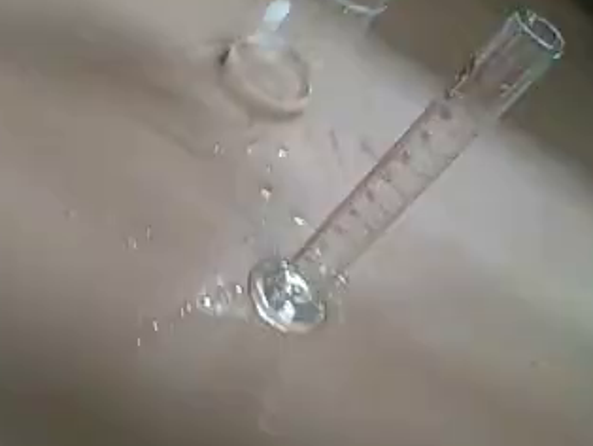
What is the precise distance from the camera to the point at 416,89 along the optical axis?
32.04 inches

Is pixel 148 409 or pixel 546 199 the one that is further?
pixel 546 199

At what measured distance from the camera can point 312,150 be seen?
637 millimetres

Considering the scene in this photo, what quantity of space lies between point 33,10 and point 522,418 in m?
0.487

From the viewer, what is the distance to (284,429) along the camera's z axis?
0.437 metres

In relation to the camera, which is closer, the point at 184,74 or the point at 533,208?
the point at 184,74

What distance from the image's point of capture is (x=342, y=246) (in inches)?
18.91

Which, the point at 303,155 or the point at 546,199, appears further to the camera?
the point at 546,199

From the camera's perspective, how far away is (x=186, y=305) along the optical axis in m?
0.457

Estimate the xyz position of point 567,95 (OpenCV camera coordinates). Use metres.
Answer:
(0.366, -0.173, 1.036)

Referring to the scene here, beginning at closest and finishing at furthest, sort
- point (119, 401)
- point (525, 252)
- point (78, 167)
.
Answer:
point (119, 401)
point (78, 167)
point (525, 252)

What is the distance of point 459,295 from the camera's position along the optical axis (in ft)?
2.021

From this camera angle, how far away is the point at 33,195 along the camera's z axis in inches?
17.58

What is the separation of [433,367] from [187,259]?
19.9 cm

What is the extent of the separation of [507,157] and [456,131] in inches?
18.07

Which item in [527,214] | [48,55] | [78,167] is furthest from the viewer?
[527,214]

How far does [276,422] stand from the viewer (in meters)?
0.438

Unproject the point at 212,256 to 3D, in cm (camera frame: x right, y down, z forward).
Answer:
(-5.8, 2.3, 49.7)

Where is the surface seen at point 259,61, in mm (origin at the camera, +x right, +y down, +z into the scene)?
(-32, -135, 616)

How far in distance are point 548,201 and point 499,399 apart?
31.5cm

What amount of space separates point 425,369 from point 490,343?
0.086m

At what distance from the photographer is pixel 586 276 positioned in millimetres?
746

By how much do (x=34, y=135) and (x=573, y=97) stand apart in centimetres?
79.4
